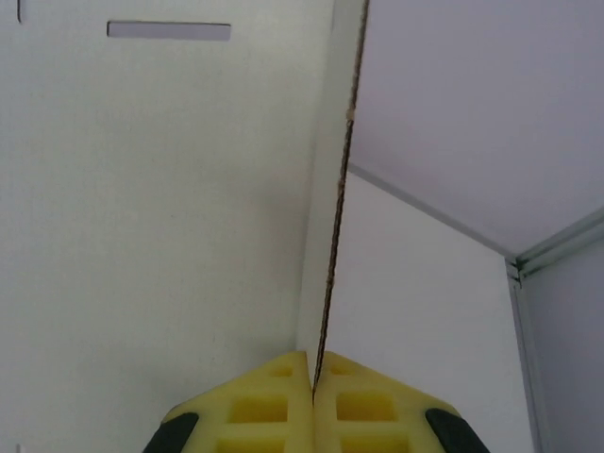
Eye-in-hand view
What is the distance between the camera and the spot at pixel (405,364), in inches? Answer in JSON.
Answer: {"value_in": 15.8}
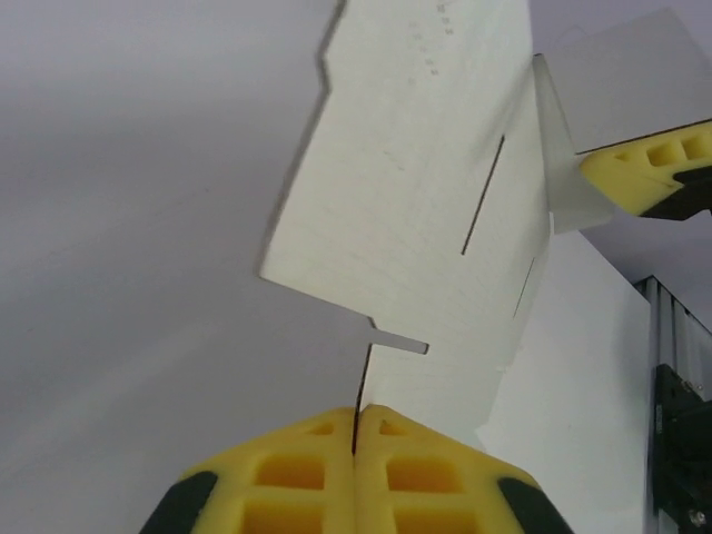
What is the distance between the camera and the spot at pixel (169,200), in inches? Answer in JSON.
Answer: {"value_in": 11.4}
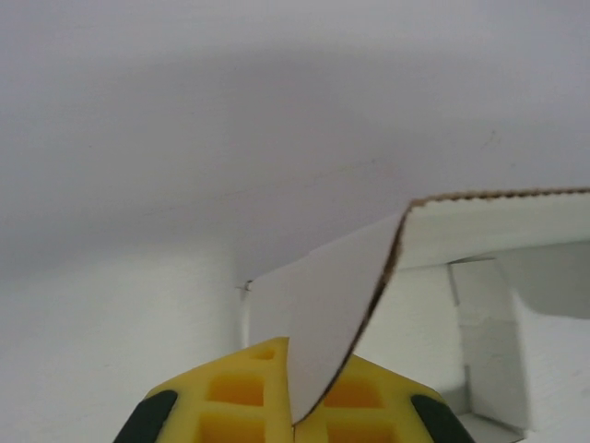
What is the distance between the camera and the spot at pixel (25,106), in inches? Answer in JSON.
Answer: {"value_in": 8.9}
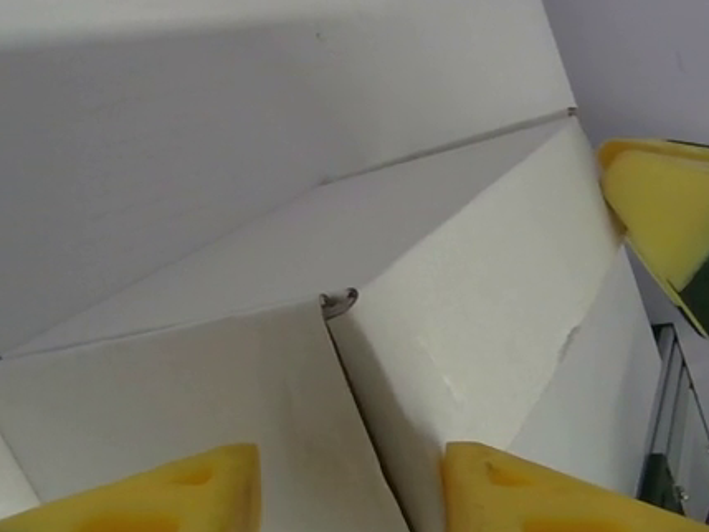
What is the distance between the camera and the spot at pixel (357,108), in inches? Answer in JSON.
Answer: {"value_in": 11.2}
